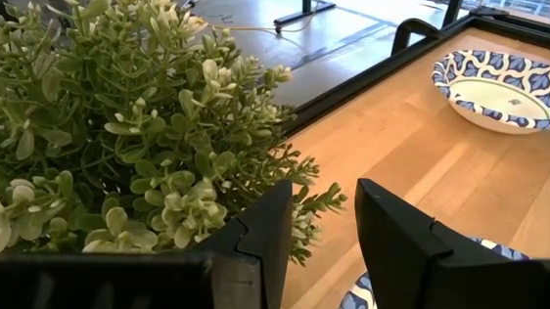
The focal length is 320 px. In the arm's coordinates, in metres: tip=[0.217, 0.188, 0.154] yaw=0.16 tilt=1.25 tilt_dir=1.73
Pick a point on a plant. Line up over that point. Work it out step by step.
Plant: pixel (135, 149)
Going straight down, the gripper lands: below the picture
Gap right in the picture: about -0.071 m
Gap up in the picture: about 0.017 m
Picture right, in the arm's axes = (cos(yaw), sin(yaw)) = (cos(0.16), sin(0.16)) = (0.987, 0.159)
Picture up, in the arm's axes = (-sin(yaw), cos(yaw)) = (-0.159, 0.987)
Move = gap right * picture right + gap up * picture up = -0.071 * (0.987, 0.159) + 0.017 * (-0.159, 0.987) = (-0.073, 0.005) m
Goal = tip + move = (0.217, 0.188) + (-0.073, 0.005) = (0.144, 0.193) m
Distance to move = sqrt((-0.073)^2 + 0.005^2) = 0.073 m
Lined up before the move (within 0.02 m)? 0.073 >= 0.02, so no
